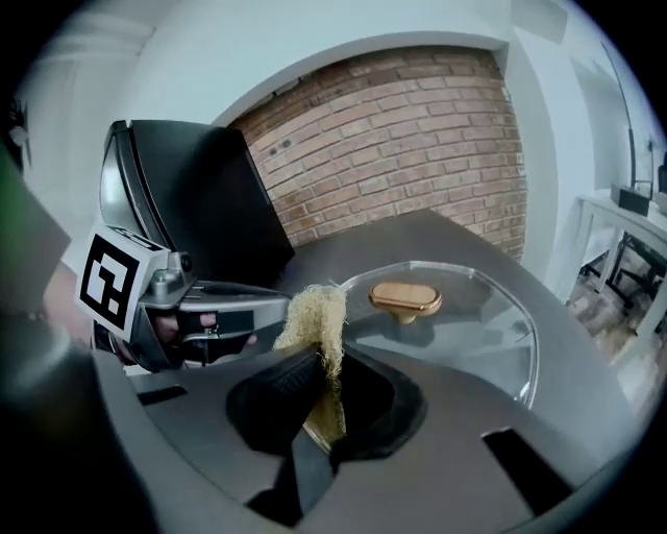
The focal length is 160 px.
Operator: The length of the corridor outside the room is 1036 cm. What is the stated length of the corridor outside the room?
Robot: The stated length of the corridor is 1036 cm.
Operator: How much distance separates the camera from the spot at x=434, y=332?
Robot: 166 millimetres
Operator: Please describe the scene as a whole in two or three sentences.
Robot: A gripper with black fingers holds a pale yellow, fibrous object above a grey surface. A clear round lid with a tan, wood-like handle rests nearby, and a large black object stands to the left beside a cube bearing a black-and-white marker. A brick wall set within a white arch fills the background, and a white table is visible on the right.
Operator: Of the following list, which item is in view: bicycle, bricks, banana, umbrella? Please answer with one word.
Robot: Bricks
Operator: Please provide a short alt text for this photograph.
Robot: A gripper holds a pale yellow, fibrous object near a clear round lid on a grey surface.
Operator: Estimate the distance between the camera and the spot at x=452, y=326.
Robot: 159 millimetres
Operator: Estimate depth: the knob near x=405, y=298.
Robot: 143 millimetres
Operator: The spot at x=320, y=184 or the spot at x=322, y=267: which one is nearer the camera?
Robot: The spot at x=322, y=267
